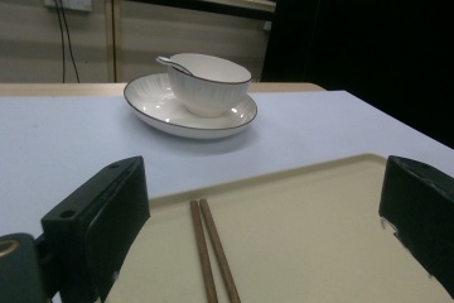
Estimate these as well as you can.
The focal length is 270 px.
required jaw opening for the white bowl near 209,91 (centimeters) ... 10.0
